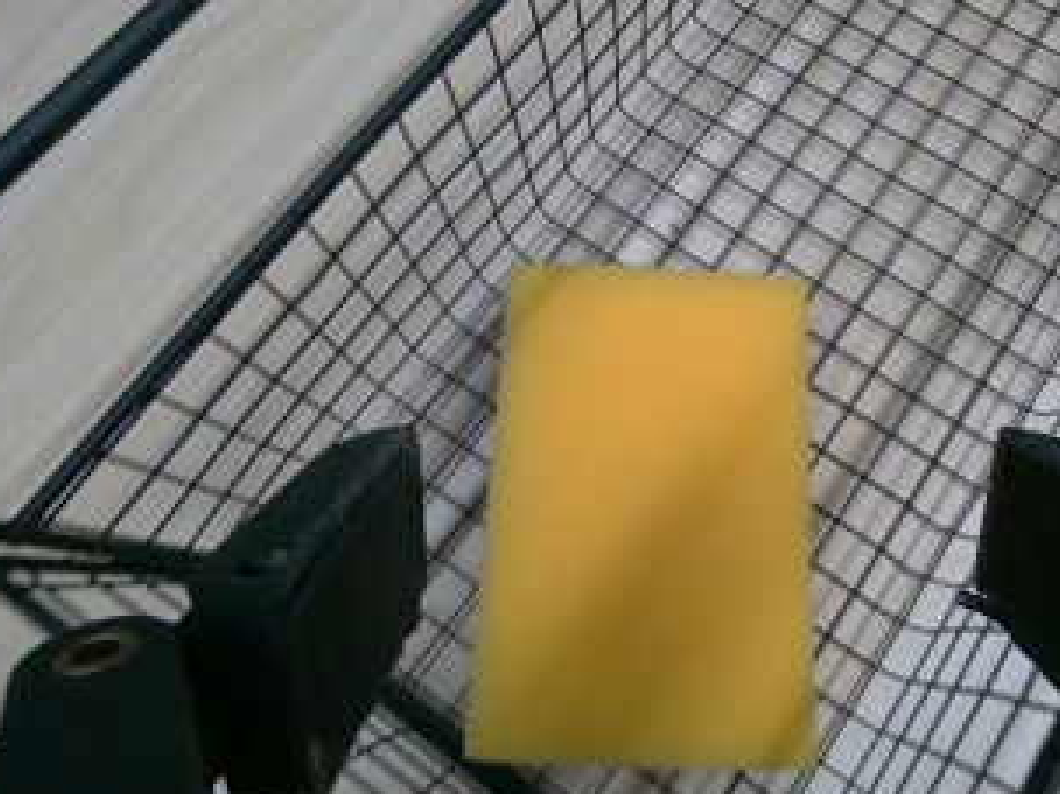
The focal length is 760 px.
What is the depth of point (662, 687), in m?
0.149
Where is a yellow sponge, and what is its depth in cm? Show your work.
Position in the image: (648, 522)
Edges: (639, 764), (652, 271)
Apparent span = sqrt((652 - 639)^2 + (764 - 271)^2) = 493 px
Real span: about 10.5 cm
Depth = focal length * real span / apparent span = 760 * 10.5 / 493 = 16.2 cm
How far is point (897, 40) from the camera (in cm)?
22.8
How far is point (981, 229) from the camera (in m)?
0.211
